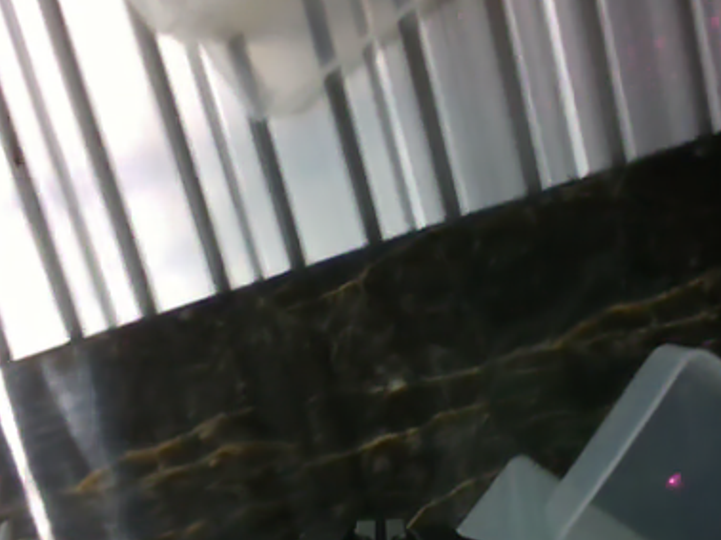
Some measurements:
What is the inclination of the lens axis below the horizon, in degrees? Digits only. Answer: 78
